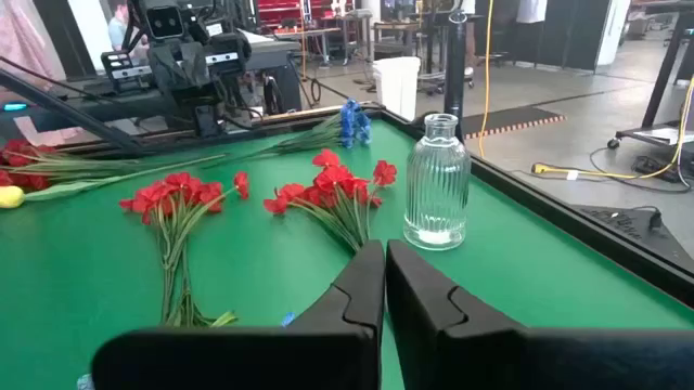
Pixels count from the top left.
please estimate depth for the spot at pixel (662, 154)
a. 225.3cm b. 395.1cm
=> a
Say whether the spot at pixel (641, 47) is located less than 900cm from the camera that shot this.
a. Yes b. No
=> a
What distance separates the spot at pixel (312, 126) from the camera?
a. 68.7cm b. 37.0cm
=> a
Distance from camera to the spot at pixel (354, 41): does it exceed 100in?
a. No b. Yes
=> b
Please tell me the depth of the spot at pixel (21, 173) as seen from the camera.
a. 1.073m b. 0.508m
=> b
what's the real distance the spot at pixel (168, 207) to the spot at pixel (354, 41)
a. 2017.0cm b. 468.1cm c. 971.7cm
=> b
